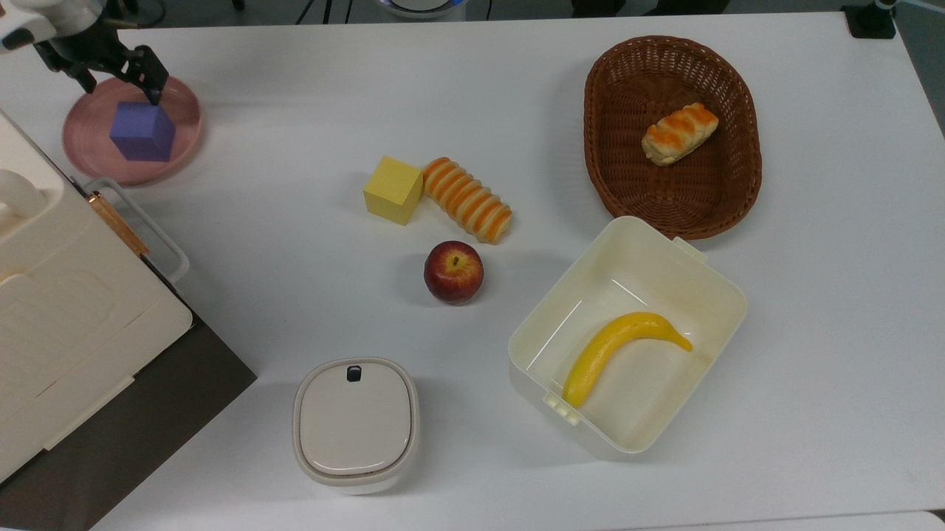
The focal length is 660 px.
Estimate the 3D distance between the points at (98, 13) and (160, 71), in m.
0.117
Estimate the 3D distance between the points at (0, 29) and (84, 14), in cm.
8.3
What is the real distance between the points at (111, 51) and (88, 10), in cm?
7.7
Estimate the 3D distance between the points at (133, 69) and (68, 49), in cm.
8.9
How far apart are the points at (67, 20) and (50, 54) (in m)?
0.146
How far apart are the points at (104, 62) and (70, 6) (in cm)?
11.8
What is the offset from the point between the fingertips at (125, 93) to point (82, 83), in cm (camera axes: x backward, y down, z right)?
2.8, -0.6, -4.3
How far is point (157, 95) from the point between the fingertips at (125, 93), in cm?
5.8
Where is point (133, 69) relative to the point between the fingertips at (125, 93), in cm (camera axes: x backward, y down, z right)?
6.1, -1.4, 4.4
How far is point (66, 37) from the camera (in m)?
0.749
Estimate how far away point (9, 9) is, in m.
0.699
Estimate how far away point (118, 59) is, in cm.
81.4
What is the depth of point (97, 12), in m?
0.744
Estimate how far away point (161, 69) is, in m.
0.855
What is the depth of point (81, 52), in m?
0.772
